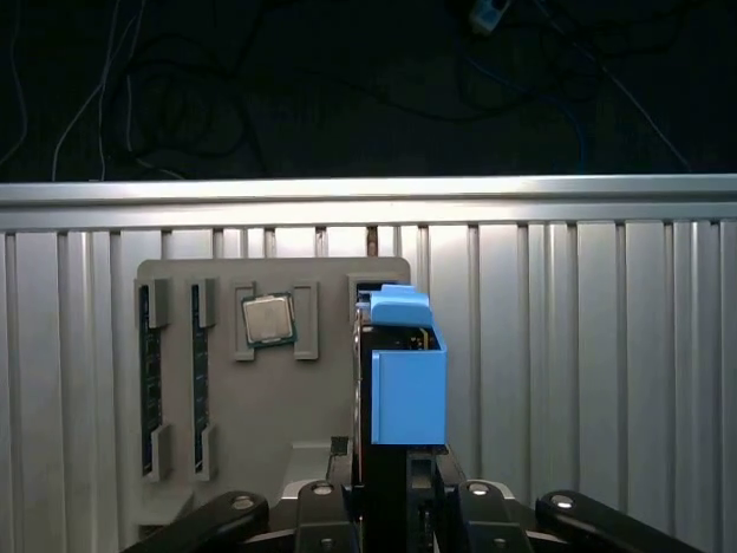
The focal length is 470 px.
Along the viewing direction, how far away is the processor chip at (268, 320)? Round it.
34 cm
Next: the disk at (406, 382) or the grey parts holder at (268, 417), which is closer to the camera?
the disk
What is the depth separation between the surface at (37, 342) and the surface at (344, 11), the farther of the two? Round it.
85 cm
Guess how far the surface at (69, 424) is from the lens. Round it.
36 cm
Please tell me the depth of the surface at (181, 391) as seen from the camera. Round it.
35 cm
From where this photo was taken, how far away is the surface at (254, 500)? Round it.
10 cm
